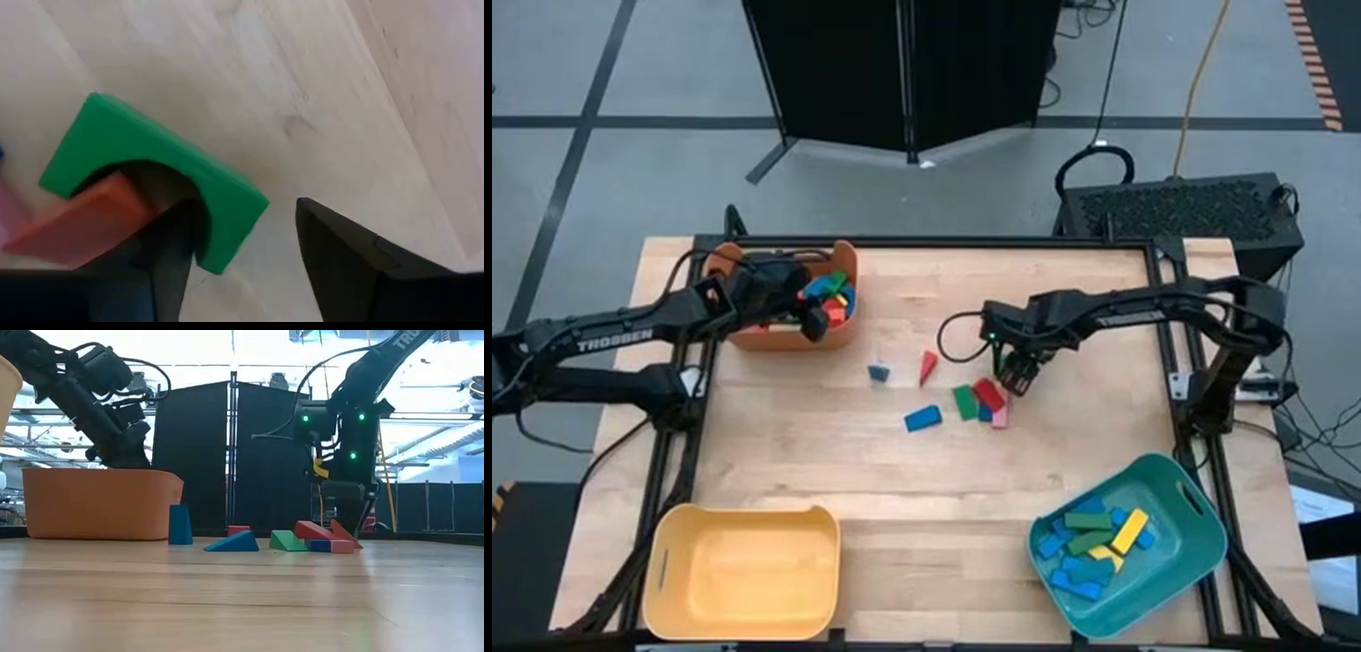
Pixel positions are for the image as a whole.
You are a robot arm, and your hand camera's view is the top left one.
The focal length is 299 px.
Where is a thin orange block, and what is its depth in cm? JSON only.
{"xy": [77, 226], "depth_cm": 8.8}
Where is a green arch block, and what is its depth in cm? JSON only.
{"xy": [155, 179], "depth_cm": 11.1}
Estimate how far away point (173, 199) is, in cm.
11.3
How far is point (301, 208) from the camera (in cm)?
9.8
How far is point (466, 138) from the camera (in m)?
0.135
